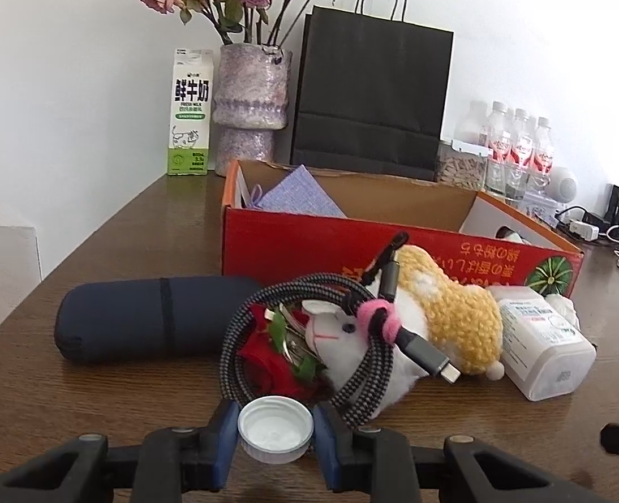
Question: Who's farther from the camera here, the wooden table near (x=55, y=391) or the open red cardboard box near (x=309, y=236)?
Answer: the open red cardboard box

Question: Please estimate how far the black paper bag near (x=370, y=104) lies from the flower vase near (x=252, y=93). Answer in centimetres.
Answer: about 20.5 centimeters

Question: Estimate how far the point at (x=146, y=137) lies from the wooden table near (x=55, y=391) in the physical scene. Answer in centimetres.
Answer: about 71.2 centimeters

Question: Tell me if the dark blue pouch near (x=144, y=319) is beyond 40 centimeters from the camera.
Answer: no

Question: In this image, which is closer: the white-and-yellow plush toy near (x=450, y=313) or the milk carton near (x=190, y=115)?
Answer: the white-and-yellow plush toy

